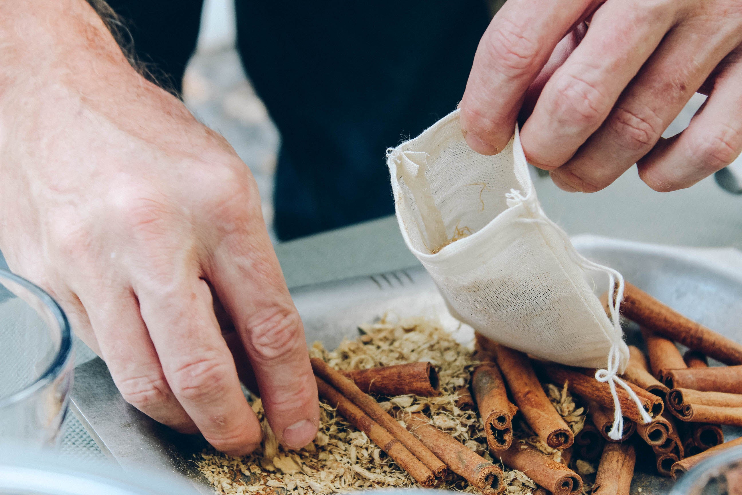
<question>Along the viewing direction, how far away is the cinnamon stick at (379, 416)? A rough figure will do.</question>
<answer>0.28 m</answer>
